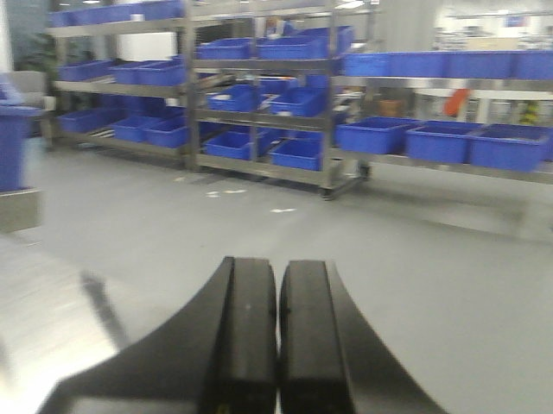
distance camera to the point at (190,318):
0.09 m
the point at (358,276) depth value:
1.99 m
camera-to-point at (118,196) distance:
3.14 m
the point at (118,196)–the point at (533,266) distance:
2.62 m
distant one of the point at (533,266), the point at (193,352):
the point at (533,266)
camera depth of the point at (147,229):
2.55 m
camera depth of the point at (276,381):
0.08 m
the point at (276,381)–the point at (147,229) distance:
2.58 m
